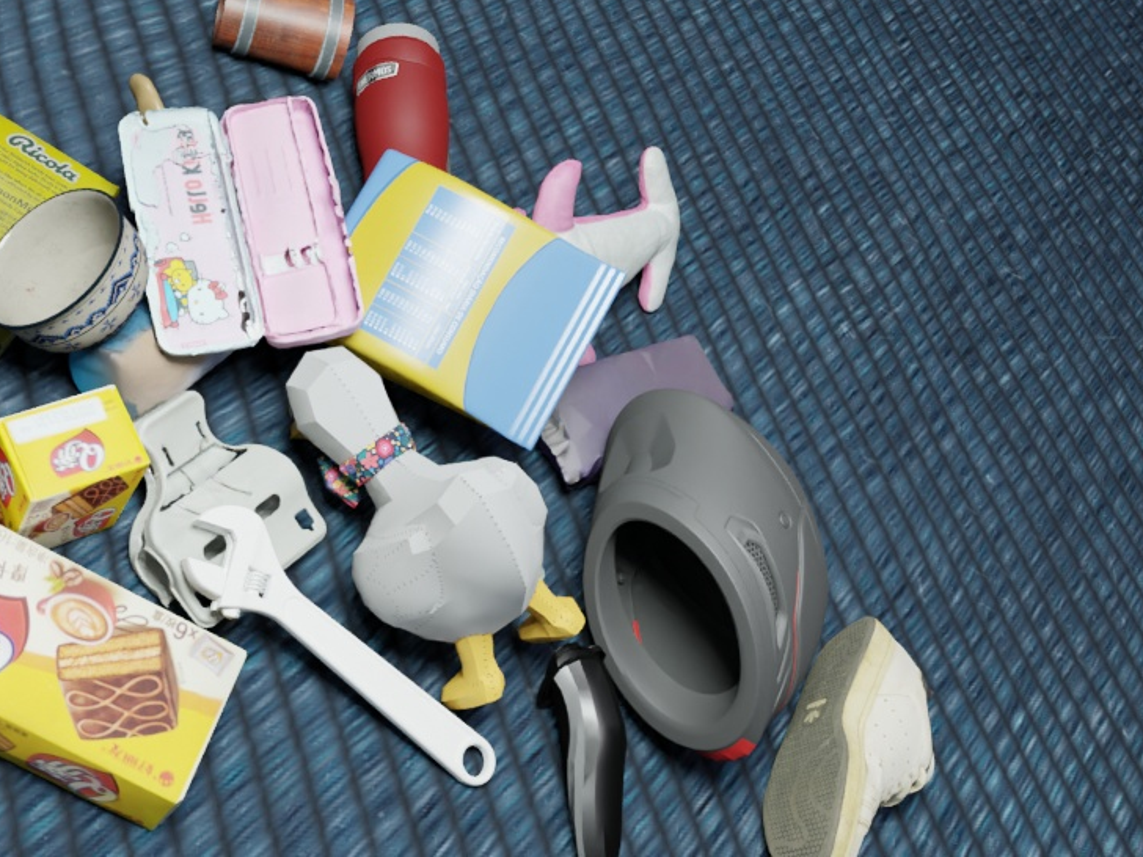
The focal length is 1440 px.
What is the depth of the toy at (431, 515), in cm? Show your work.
Edges: (340, 347), (486, 705)
Real size ≈ 26.8 cm
Size in pixels = √((486 - 340)² + (705 - 347)²) = 387 px
Distance = focal length · real size / size in pixels = 1440 · 26.8 / 387 = 99.7 cm
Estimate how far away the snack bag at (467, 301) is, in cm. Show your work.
Edges: (347, 211), (590, 345)
Real size ≈ 21.1 cm
Size in pixels = √((590 - 347)² + (345 - 211)²) = 277 px
Distance = focal length · real size / size in pixels = 1440 · 21.1 / 277 = 109.7 cm
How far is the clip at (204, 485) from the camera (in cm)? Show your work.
Edges: (155, 406), (285, 571)
Real size ≈ 14.5 cm
Size in pixels = √((285 - 155)² + (571 - 406)²) = 210 px
Distance = focal length · real size / size in pixels = 1440 · 14.5 / 210 = 99.4 cm
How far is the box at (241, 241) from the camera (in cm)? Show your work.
Edges: (236, 105), (283, 347)
Real size ≈ 18.1 cm
Size in pixels = √((283 - 236)² + (347 - 105)²) = 247 px
Distance = focal length · real size / size in pixels = 1440 · 18.1 / 247 = 105.5 cm
